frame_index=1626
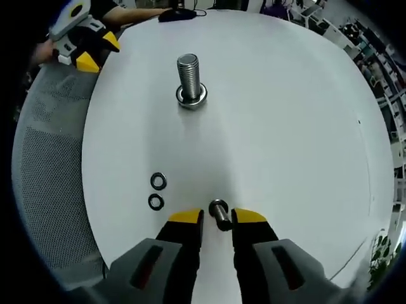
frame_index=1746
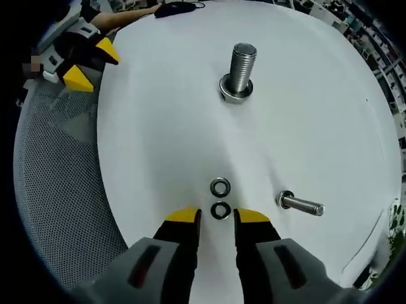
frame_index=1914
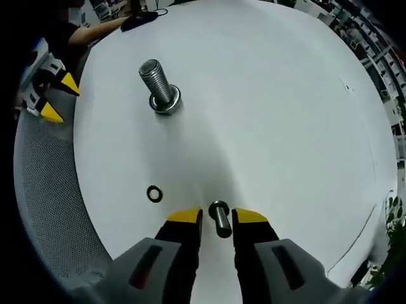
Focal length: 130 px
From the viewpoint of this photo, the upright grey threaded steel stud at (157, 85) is 10.2 centimetres away.
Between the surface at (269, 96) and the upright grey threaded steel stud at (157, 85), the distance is 13.6 centimetres.
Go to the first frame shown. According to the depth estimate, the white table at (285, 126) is 15.8 centimetres from the camera.
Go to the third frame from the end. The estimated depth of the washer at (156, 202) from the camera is 13.2 centimetres.
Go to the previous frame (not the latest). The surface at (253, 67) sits 15.5 centimetres from the camera.
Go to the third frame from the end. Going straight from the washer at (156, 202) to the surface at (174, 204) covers 2.1 centimetres.
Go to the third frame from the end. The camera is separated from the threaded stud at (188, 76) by 11.0 centimetres.
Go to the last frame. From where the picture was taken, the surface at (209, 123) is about 14.7 centimetres away.
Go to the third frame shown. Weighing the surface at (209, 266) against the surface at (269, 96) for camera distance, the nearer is the surface at (209, 266).
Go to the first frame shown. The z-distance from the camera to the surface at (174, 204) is 13.3 centimetres.
